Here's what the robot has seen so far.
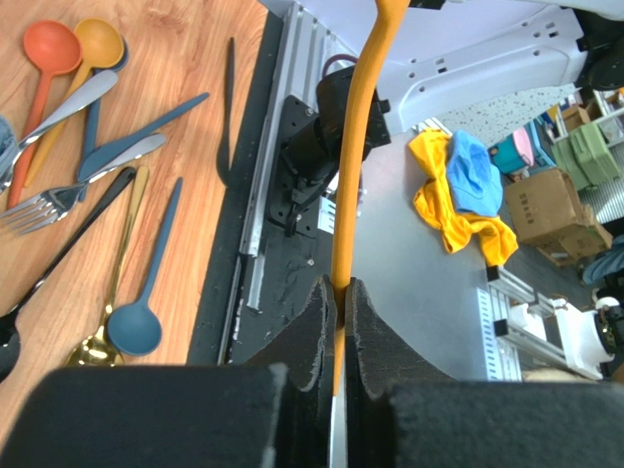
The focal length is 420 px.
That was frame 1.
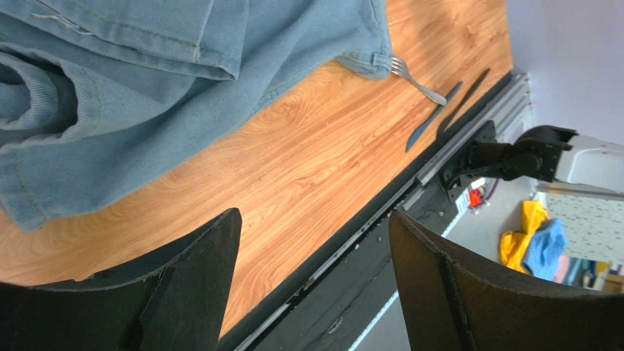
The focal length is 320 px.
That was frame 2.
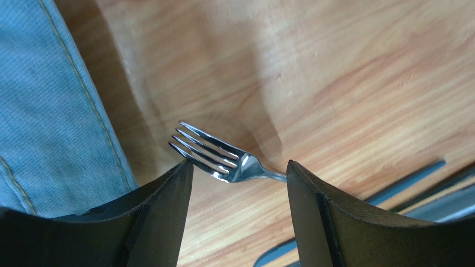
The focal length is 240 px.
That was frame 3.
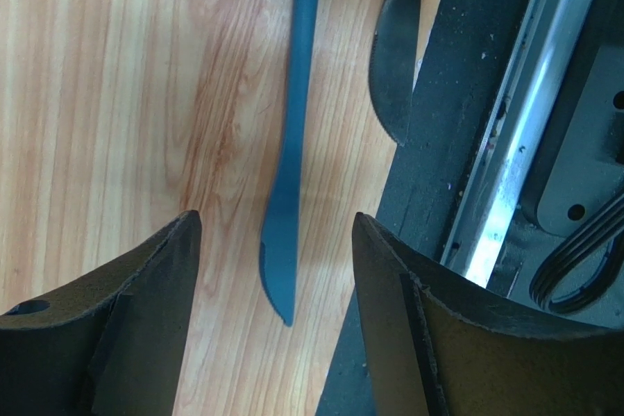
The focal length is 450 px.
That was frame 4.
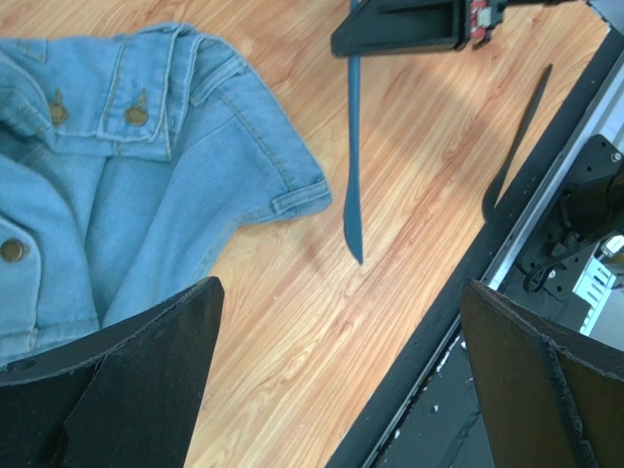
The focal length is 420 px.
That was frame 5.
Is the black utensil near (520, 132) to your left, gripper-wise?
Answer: no
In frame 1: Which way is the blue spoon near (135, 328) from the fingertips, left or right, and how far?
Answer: 16.1 centimeters left
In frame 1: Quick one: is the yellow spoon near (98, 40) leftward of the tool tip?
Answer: yes
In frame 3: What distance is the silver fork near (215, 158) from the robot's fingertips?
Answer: around 1.6 centimeters
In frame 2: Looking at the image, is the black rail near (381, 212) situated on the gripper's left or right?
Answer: right
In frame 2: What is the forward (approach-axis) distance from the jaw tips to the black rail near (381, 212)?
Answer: around 17.1 centimeters
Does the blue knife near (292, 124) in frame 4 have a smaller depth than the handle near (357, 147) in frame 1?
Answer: no
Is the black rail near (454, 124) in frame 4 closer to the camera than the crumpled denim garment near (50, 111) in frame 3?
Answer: no
